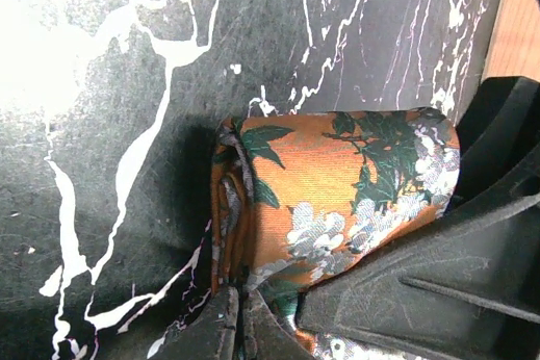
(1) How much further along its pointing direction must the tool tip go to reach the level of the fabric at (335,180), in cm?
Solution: 1.1 cm.
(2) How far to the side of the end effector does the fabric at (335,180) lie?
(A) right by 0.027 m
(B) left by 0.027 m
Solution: (A) right by 0.027 m
